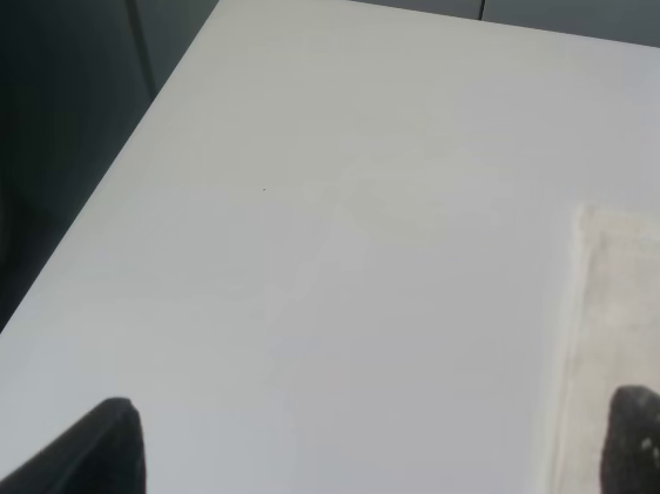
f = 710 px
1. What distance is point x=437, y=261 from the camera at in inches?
17.8 inches
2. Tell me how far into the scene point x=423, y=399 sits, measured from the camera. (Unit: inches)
15.3 inches
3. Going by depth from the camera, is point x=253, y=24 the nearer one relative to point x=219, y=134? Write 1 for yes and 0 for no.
0
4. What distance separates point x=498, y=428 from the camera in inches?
15.0 inches
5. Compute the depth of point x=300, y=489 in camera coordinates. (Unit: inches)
14.0 inches
